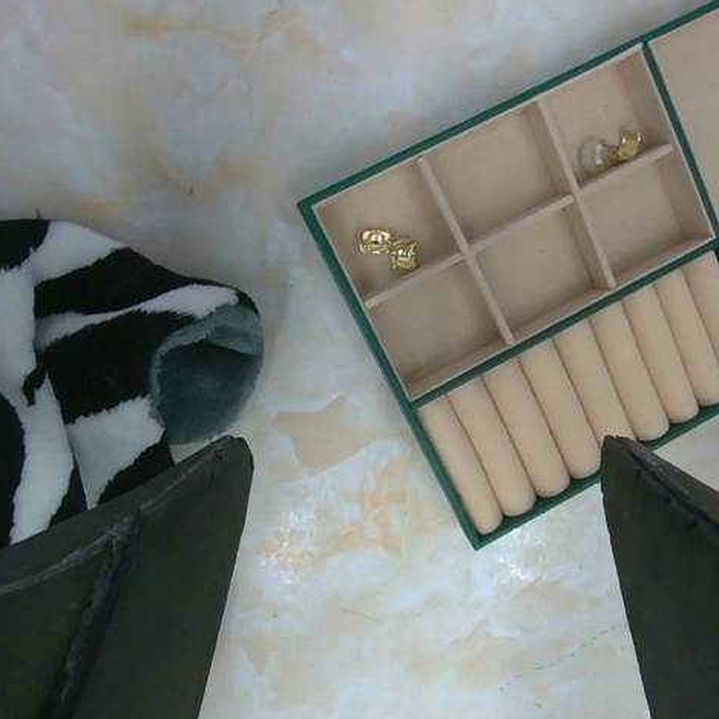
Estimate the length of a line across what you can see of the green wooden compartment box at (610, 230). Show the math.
Real size ≈ 15.6 cm
Endpoints: (538, 86), (705, 420)
Size in the image = sqrt((705 - 538)^2 + (420 - 86)^2) = 373 px
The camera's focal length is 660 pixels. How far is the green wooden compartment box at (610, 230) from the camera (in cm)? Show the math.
Depth = focal length * real size / size in the image = 660 * 15.6 / 373 = 27.6 cm
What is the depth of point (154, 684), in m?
0.098
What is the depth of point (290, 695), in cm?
29.1
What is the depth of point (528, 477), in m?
0.276
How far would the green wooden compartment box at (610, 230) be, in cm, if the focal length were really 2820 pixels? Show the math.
Depth = focal length * real size / size in the image = 2820 * 15.6 / 373 = 117.9 cm
